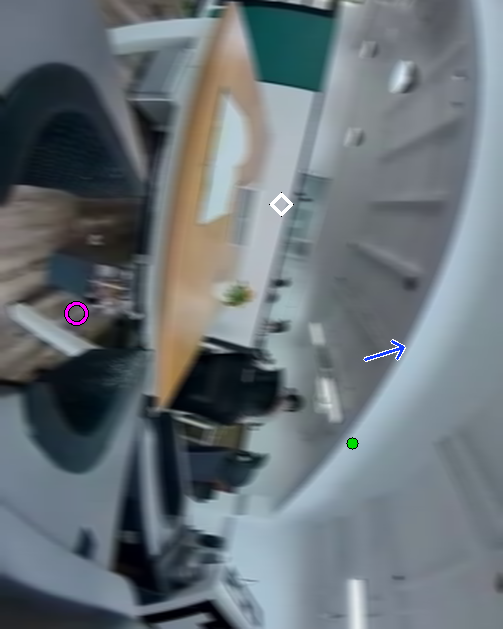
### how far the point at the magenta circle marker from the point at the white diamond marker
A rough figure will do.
around 5 feet

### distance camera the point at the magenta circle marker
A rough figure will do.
around 4 feet

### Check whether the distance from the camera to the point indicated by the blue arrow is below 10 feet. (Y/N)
Y

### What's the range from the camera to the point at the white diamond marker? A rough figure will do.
around 4 feet

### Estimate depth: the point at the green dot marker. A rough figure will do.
around 7 feet

